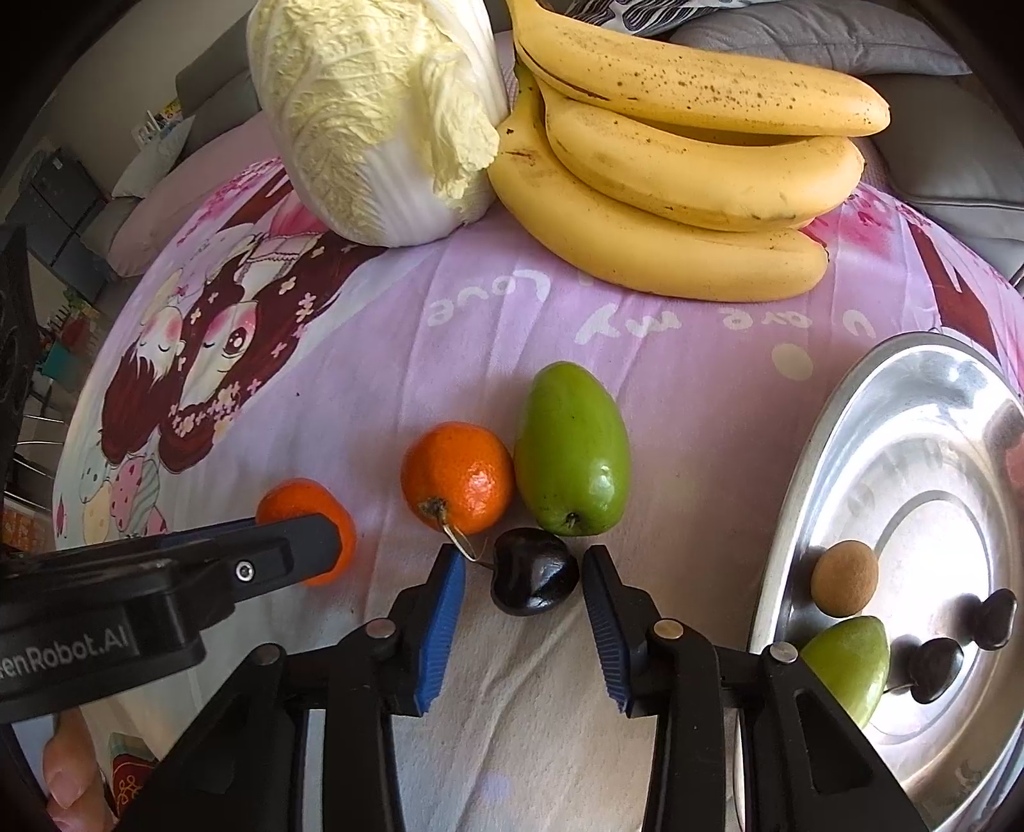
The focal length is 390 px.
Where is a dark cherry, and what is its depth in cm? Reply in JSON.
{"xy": [534, 571], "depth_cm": 11.4}
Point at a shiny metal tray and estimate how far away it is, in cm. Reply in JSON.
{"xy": [832, 410], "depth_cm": 9.4}
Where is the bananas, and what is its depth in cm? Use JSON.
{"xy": [690, 192], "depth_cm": 11.2}
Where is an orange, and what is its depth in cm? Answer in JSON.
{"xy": [457, 477], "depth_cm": 11.4}
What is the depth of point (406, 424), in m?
0.152
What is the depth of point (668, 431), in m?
0.134
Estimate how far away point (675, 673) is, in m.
0.065
